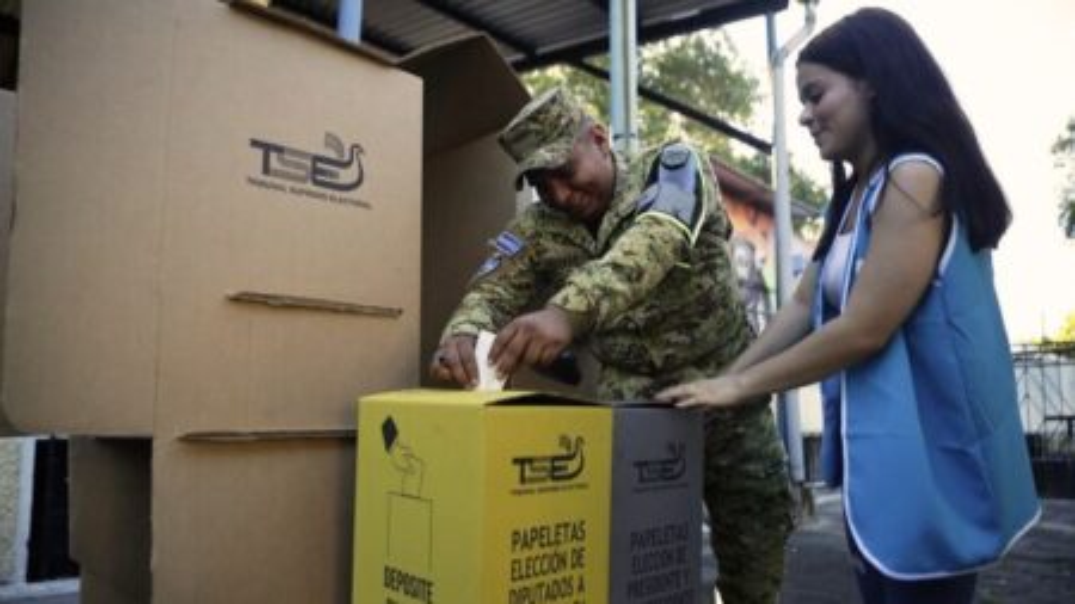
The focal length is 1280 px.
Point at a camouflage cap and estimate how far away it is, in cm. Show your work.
Position in the image: (543, 132)
Opposite edges: (517, 187), (572, 99)
Apparent size = sqrt((572 - 517)^2 + (187 - 99)^2) = 104 px
True size: about 21.2 cm
Depth = focal length * true size / apparent size = 1280 * 21.2 / 104 = 260.9 cm
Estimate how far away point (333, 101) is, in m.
2.404
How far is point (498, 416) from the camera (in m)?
2.034
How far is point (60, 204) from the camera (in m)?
2.133
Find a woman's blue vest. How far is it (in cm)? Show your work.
Position in the image: (930, 423)
Opposite edges: (916, 156), (935, 576)
Apparent size = sqrt((935 - 916)^2 + (576 - 156)^2) = 420 px
True size: about 64.3 cm
Depth = focal length * true size / apparent size = 1280 * 64.3 / 420 = 196.0 cm
